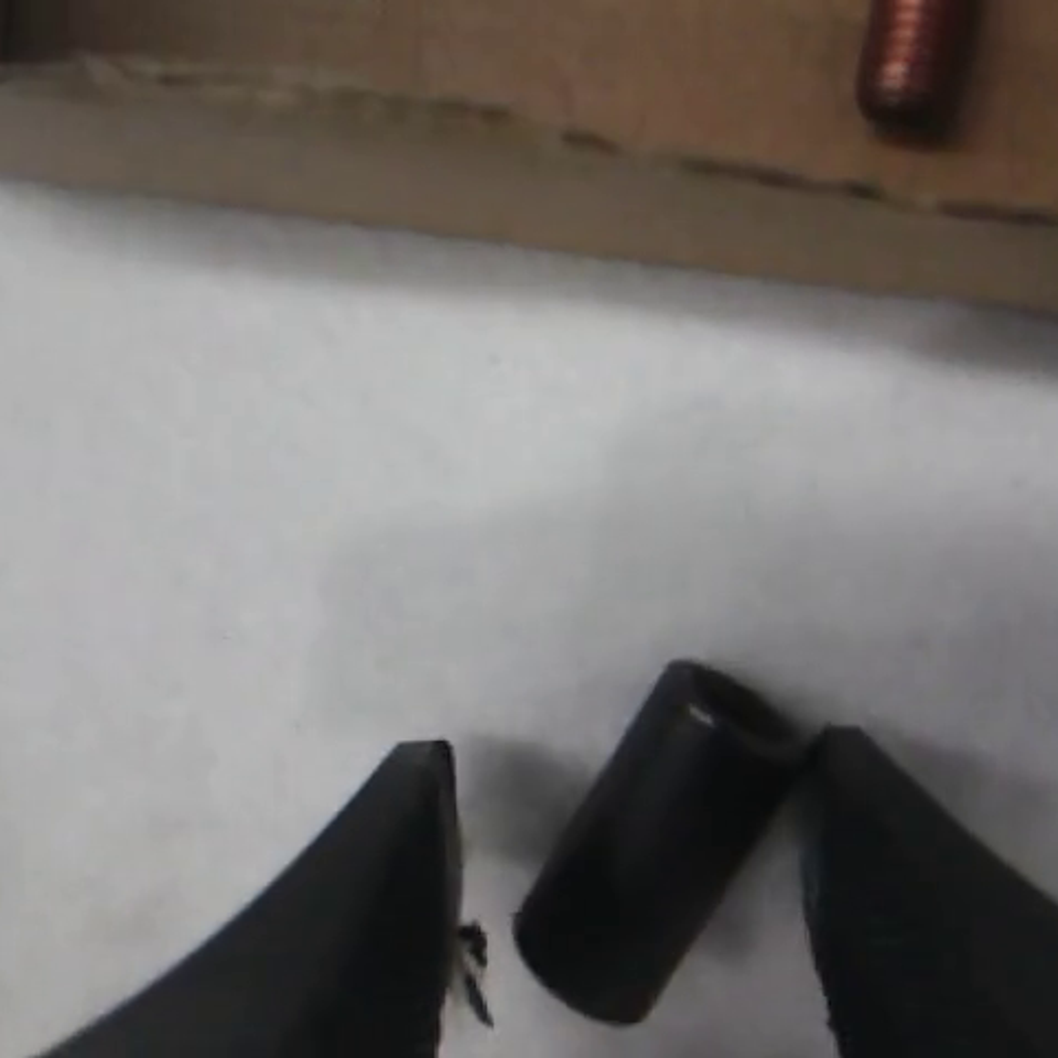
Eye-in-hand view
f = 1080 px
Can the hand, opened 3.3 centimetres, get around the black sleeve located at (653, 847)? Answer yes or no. Yes.
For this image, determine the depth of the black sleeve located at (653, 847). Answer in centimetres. Around 11.1 centimetres.
